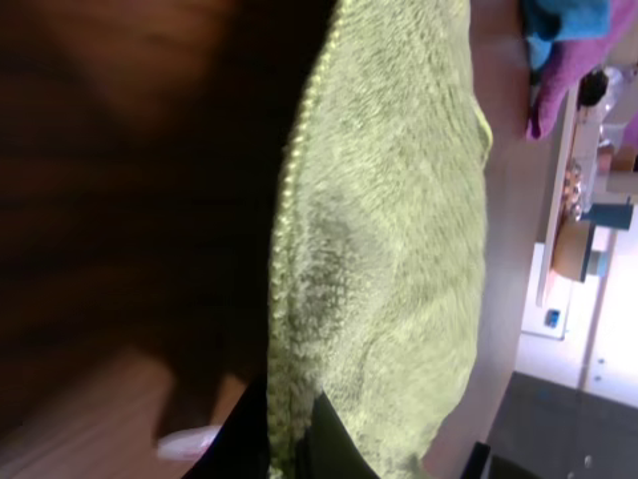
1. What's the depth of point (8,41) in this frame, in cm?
6.4 centimeters
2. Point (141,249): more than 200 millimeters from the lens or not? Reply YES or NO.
NO
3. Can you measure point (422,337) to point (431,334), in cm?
1.1 centimeters
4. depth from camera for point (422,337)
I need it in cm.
23.0 centimeters
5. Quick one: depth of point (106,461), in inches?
3.7 inches
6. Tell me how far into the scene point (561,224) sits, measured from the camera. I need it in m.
1.213 meters
